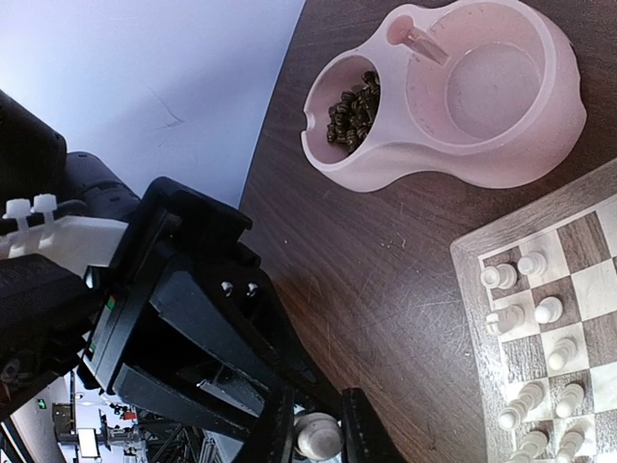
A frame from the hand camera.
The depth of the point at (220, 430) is 10.0 cm.
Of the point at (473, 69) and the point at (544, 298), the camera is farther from the point at (473, 69).
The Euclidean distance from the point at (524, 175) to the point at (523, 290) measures 8.2 cm.
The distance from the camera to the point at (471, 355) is 23.3 cm.
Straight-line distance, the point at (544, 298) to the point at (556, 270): 2.0 cm.
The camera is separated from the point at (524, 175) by 20.0 cm.
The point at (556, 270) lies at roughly 16.6 cm from the camera.
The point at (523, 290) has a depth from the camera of 18.5 cm.
